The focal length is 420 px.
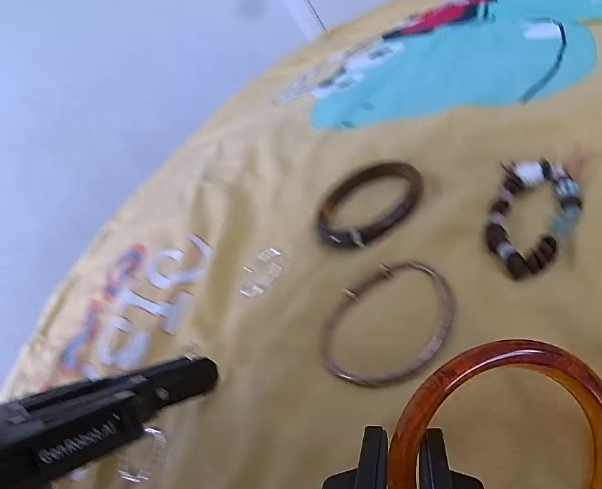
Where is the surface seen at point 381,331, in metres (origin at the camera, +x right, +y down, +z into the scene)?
(0.037, 0.040, 0.191)

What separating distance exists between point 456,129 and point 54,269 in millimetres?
1498

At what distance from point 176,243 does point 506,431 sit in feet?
1.19

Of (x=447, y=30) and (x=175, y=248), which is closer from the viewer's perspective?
(x=175, y=248)

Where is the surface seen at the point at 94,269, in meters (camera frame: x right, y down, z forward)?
(-0.327, 0.023, 0.611)

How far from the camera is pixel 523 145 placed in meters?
0.23

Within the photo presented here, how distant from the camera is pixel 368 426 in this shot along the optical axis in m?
0.11

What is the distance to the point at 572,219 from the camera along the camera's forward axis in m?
0.17

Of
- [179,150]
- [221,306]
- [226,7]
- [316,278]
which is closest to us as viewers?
[316,278]

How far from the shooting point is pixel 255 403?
0.676 feet

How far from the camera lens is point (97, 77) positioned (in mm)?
1474

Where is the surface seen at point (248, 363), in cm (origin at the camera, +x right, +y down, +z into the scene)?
(-3.1, 6.6, 23.2)

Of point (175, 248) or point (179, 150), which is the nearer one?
point (175, 248)

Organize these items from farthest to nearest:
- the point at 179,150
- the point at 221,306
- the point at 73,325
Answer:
1. the point at 179,150
2. the point at 73,325
3. the point at 221,306

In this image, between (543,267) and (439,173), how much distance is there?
0.11m

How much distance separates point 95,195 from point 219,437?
4.987 ft

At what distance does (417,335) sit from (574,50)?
309 millimetres

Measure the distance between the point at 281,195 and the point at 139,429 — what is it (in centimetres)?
24.7

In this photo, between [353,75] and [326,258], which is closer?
[326,258]

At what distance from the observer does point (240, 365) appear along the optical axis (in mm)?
235

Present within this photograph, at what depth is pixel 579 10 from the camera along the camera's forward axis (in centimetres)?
36.4

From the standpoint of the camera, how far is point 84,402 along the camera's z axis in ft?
0.47

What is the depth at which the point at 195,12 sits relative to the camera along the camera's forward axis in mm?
1774
